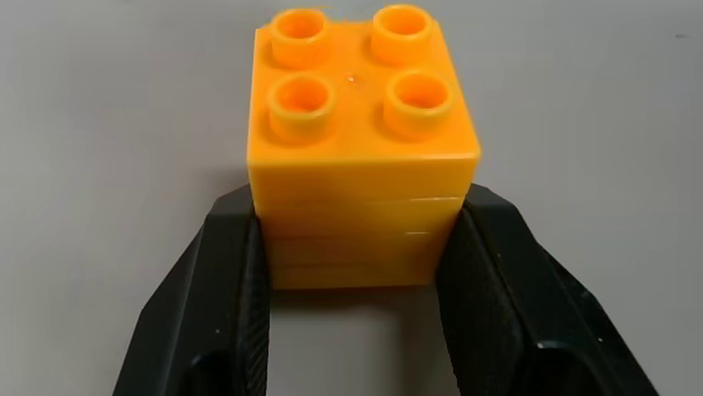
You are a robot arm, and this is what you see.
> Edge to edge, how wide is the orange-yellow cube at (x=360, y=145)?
34 millimeters wide.
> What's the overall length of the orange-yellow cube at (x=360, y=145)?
around 48 millimeters
